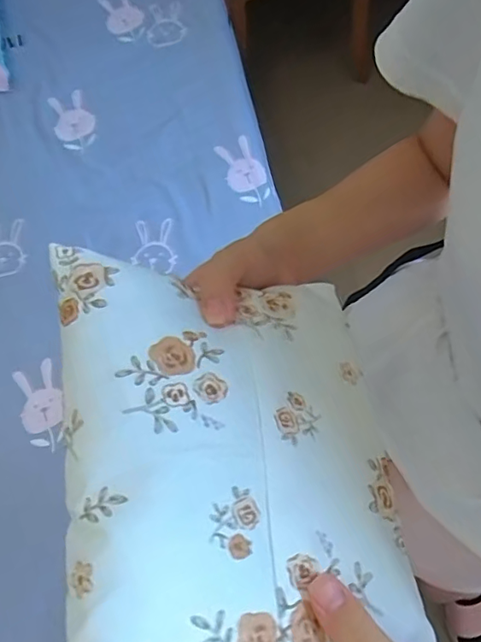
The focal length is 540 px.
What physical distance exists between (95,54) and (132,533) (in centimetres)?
126.2

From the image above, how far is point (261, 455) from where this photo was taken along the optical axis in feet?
0.814

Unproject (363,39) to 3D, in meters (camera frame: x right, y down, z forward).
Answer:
(0.333, -0.760, 1.440)

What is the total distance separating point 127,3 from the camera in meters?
1.224

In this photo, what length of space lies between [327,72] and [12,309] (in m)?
1.038

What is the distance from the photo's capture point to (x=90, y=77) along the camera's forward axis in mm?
1199

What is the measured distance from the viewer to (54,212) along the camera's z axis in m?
1.072

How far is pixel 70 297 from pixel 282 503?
0.145 metres

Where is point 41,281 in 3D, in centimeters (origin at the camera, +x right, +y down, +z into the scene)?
(-37.6, -7.4, 103.7)

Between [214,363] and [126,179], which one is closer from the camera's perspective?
[214,363]

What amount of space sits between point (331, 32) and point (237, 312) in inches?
53.58

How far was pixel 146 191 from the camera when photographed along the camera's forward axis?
1.110 metres

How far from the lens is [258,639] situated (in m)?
0.216

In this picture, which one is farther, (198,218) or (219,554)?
(198,218)

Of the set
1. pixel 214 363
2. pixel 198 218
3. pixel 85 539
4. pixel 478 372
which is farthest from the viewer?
pixel 198 218

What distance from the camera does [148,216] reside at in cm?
107.9

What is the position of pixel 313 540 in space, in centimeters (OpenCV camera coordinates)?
(3.4, 10.0, 24.2)

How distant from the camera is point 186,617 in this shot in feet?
0.680

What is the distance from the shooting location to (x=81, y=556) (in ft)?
0.717

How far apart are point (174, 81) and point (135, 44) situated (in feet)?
0.384

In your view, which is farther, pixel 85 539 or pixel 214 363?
pixel 214 363

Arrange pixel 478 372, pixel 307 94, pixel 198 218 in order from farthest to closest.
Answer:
pixel 307 94
pixel 198 218
pixel 478 372

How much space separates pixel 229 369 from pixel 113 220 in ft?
2.874
